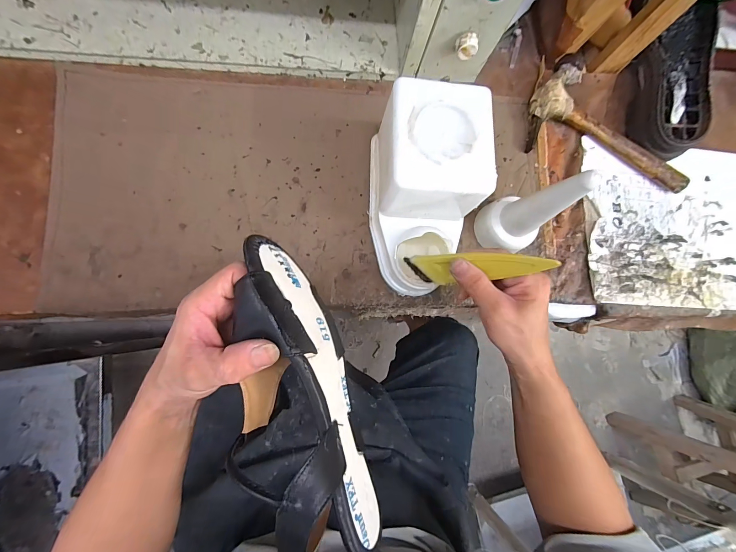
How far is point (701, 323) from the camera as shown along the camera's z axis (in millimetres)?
533

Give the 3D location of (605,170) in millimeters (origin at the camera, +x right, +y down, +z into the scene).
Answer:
(331, -148, 441)

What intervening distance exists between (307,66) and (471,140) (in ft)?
0.82

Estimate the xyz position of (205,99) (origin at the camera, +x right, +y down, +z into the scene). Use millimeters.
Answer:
(-200, -217, 388)

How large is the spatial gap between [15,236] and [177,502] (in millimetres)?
329

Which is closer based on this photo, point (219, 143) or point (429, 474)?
point (219, 143)

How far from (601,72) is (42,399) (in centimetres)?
103.0

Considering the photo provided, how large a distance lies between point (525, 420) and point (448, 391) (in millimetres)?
233

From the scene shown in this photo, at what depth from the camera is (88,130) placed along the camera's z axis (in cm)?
36.0

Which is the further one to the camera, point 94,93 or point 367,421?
point 367,421

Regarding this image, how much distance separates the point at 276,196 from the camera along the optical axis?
1.265 feet

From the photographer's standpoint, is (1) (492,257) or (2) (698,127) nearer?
(1) (492,257)

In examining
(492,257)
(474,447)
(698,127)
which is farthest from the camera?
(474,447)

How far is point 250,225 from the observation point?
1.230ft

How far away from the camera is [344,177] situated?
1.315ft

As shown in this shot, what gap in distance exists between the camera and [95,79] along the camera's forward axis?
371 millimetres

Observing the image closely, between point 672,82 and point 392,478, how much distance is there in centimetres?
66.5

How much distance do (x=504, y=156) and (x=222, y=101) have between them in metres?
0.37

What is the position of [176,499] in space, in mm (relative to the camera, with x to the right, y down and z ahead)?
(-173, 202, 284)

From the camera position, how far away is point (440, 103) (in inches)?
11.86

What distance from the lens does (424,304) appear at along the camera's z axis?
390 mm

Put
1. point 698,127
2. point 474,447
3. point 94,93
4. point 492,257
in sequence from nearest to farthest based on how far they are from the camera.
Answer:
point 492,257
point 94,93
point 698,127
point 474,447

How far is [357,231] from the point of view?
39.1 centimetres
